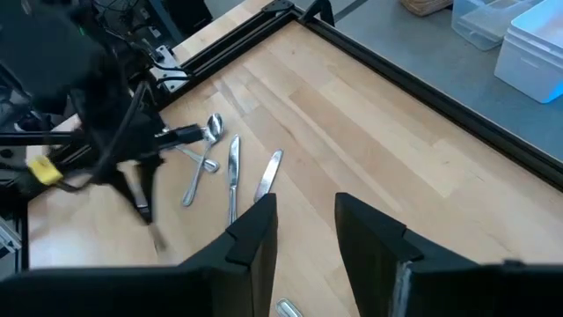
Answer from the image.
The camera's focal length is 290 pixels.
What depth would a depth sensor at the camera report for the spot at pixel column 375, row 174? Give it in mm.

roughly 418 mm

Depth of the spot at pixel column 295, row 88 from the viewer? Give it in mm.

roughly 553 mm

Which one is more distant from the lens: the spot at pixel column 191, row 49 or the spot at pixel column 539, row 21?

the spot at pixel column 539, row 21

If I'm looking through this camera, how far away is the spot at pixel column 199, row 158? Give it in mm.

roughly 526 mm

